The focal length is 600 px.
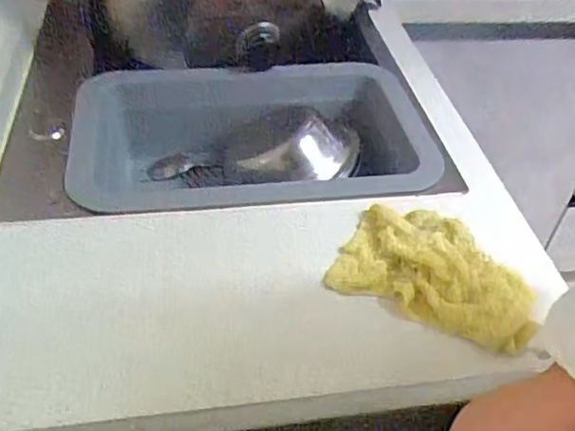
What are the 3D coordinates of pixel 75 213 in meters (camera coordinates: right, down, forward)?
(-0.188, -0.002, 0.532)

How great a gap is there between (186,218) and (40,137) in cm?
20.5

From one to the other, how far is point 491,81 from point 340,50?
12.96 inches

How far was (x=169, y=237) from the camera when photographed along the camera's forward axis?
51.5 cm

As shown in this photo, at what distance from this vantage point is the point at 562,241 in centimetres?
136.4

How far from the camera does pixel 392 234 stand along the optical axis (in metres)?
0.518

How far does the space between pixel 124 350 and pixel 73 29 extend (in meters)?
0.399

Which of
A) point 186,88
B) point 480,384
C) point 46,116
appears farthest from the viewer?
point 186,88

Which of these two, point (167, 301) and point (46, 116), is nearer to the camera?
point (167, 301)

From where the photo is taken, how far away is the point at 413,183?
1.933 feet

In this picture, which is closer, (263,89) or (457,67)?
(263,89)

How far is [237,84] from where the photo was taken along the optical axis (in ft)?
2.372

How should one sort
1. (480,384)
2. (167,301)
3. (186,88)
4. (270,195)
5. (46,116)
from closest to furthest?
(480,384), (167,301), (270,195), (46,116), (186,88)

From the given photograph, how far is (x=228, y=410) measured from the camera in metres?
0.401

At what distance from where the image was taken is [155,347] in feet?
1.456

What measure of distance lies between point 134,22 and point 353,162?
0.336 m

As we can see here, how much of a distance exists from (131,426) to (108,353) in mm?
62

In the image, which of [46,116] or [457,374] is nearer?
[457,374]

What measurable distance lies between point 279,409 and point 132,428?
3.81 inches

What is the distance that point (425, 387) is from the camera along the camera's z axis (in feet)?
1.367

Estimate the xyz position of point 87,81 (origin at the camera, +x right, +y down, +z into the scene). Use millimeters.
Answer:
(-226, -152, 679)

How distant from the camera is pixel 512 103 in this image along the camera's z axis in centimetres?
110.7

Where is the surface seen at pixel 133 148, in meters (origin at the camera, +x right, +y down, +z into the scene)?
(-0.187, -0.081, 0.725)
